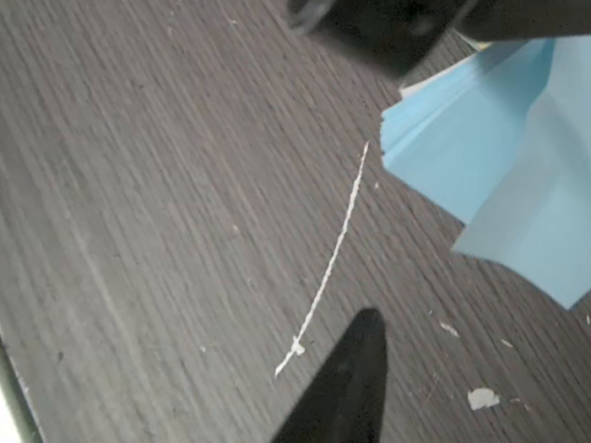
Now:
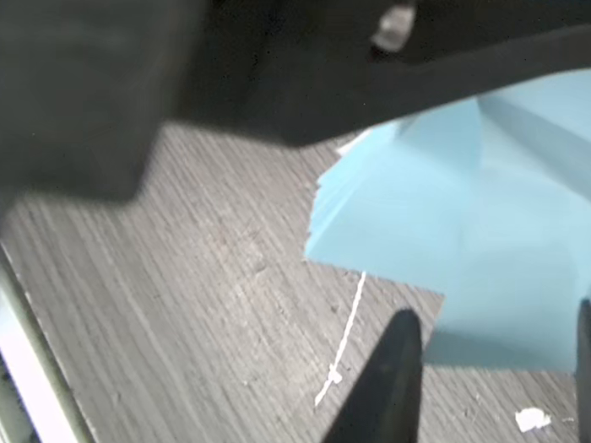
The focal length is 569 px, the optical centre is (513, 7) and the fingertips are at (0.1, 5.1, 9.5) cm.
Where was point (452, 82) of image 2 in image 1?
[579, 26]
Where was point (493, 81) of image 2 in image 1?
out of view
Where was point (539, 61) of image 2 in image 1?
out of view
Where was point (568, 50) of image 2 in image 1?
out of view
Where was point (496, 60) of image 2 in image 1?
out of view
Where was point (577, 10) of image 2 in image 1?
out of view
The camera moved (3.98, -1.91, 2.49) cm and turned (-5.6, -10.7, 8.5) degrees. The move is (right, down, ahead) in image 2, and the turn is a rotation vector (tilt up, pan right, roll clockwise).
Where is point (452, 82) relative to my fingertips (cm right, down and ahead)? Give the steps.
Same point in image 1: (579, 26)
Lens distortion: small
With the camera's turn undone = (579, 26) rotated by (5.6, 10.7, -8.5) degrees = (688, -49)
Parallax in x = 688 − 452 = 236 px
Pixels from centre = 688 − 513 = 175 px
Depth = (focal length × move right − pixels from centre × move ahead) ÷ parallax = (569 × 3.98 − 175 × 2.49) ÷ 236 = (2264.62 − 435.75) ÷ 236 = 1828.87 ÷ 236 = 7.7 cm
Right of the camera = (x − centre x) × depth ÷ focal length = (452 − 513) × 7.7 ÷ 569 = -0.8 cm
Down from the camera = (y − centre y) × depth ÷ focal length = (82 − 7) × 7.7 ÷ 569 = 1.0 cm
Offset = (right, down, depth) − fingertips = (-0.8, 1.0, 7.7) − (0.1, 5.1, 9.5) = (-0.9, -4.1, -1.8) cm
Is that point where the fingertips would close? no
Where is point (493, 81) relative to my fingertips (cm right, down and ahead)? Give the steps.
Same point in image 1: out of view, so can't triangulate
Depth by eye ≈ 8.2 cm
Right of the camera = (x − centre x) × depth ÷ focal length = (493 − 513) × 8.2 ÷ 569 = -0.3 cm
Down from the camera = (y − centre y) × depth ÷ focal length = (81 − 7) × 8.2 ÷ 569 = 1.1 cm
Offset = (right, down, depth) − fingertips = (-0.3, 1.1, 8.2) − (0.1, 5.1, 9.5) = (-0.4, -4.0, -1.3) cm
Is that point where the fingertips would close? no
